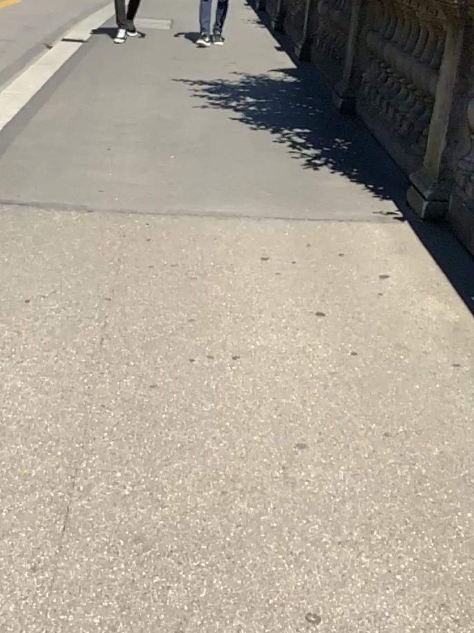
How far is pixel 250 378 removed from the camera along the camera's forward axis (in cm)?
336

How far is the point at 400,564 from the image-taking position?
2454 millimetres

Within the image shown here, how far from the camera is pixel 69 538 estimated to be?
2459mm

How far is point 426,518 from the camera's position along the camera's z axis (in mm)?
2658

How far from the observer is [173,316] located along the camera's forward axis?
3.78m

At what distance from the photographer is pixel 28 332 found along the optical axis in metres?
3.58

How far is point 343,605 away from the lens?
2.29 meters

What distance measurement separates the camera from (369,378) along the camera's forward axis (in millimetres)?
3430

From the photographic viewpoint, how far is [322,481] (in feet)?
9.17
